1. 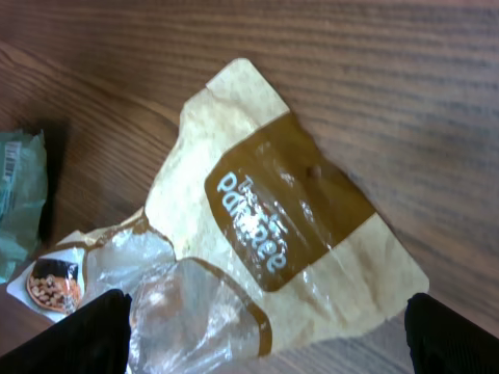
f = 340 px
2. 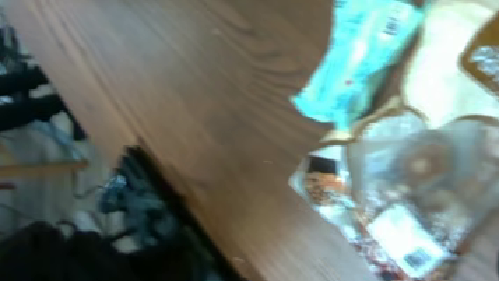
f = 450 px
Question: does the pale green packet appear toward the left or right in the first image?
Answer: Left

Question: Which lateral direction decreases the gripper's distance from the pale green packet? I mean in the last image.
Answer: Right

